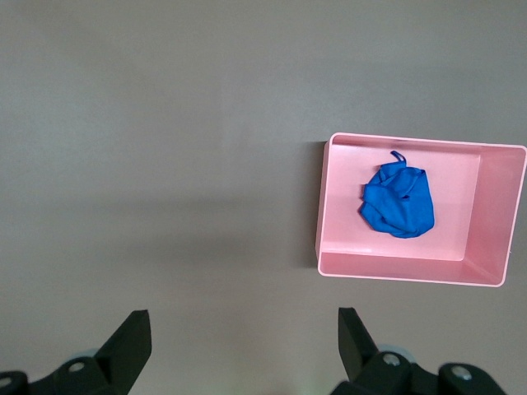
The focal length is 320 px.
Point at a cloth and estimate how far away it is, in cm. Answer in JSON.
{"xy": [398, 202], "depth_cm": 58.0}
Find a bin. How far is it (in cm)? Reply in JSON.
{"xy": [494, 214], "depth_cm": 56.7}
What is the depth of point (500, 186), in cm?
55.8
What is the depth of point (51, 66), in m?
0.597
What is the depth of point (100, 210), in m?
0.638
